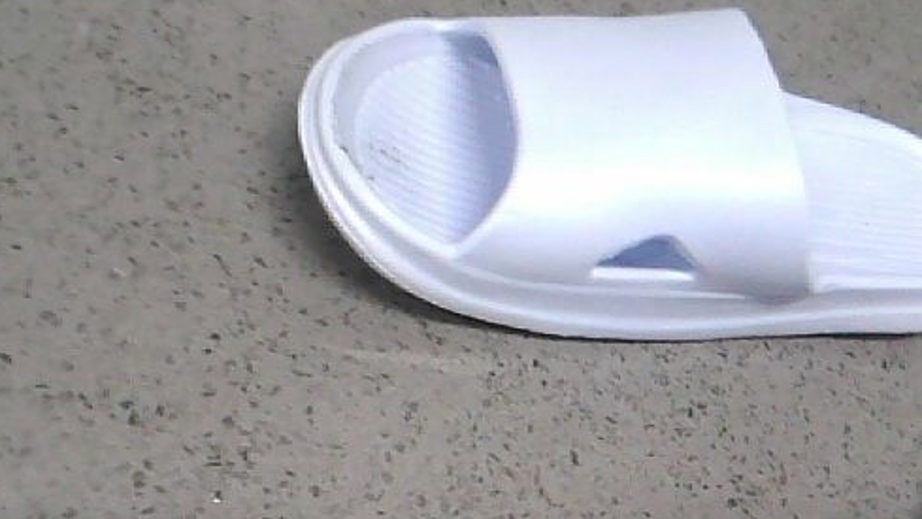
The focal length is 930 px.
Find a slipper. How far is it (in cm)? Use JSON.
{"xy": [568, 178], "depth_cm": 22.4}
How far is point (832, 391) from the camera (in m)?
0.295
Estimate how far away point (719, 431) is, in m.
0.269
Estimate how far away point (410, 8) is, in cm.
29.6
